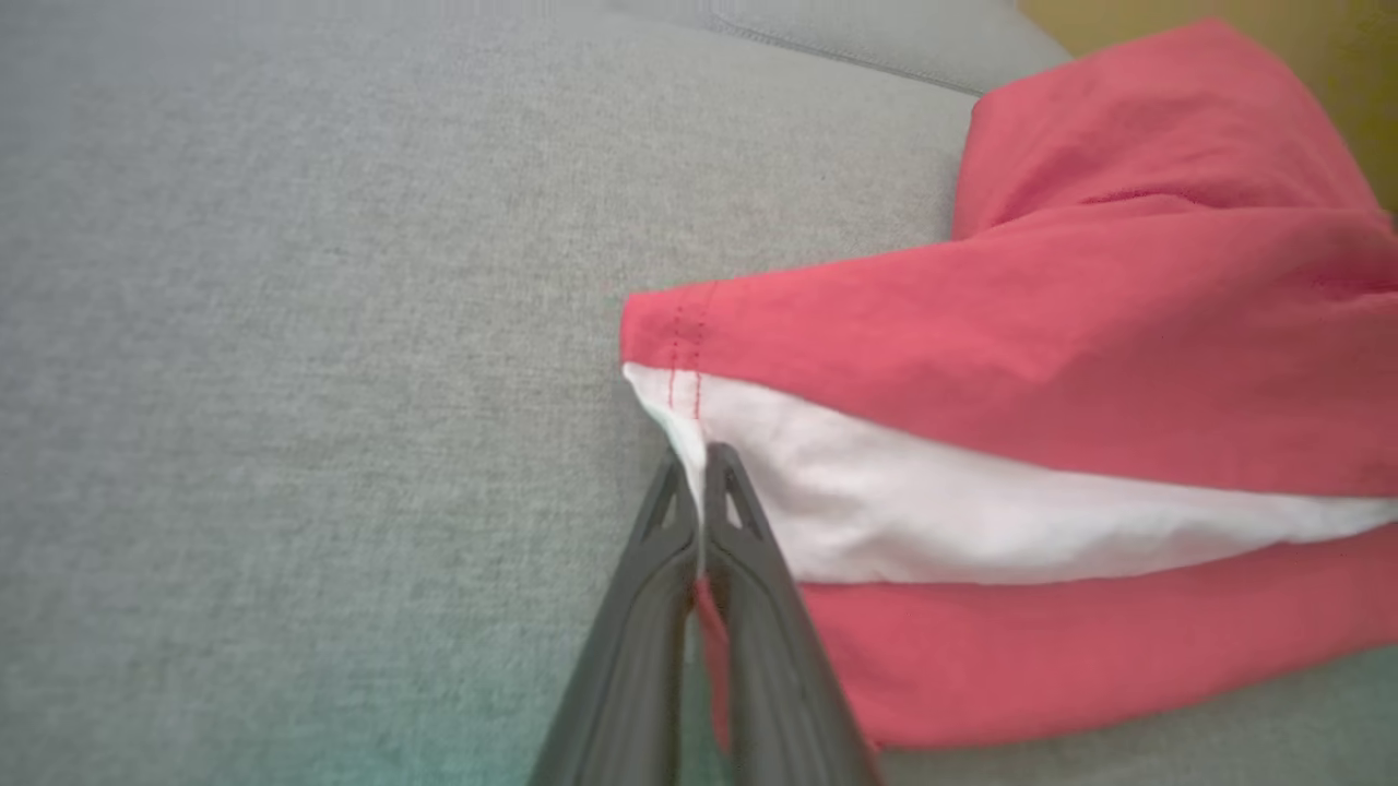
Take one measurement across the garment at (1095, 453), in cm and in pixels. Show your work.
True size ≈ 15.2 cm
Edge pixels: (956, 209), (1229, 687)
Size in pixels = √((1229 - 956)² + (687 - 209)²) = 550 px
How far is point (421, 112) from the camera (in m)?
0.17
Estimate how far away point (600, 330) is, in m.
0.13
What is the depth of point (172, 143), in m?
0.14
